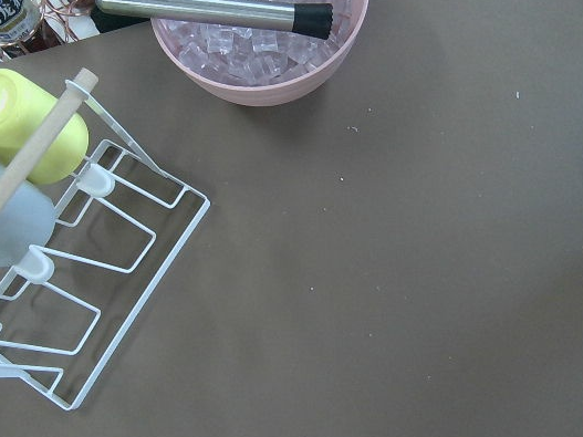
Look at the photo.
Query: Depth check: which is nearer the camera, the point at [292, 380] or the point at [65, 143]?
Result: the point at [65, 143]
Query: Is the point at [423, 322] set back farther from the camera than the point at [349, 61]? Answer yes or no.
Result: no
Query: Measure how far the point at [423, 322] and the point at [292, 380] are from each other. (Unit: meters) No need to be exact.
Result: approximately 0.13 metres
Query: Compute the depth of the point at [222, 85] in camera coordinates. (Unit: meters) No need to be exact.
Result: approximately 0.44 metres
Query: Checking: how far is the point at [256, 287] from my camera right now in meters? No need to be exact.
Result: approximately 0.48 metres
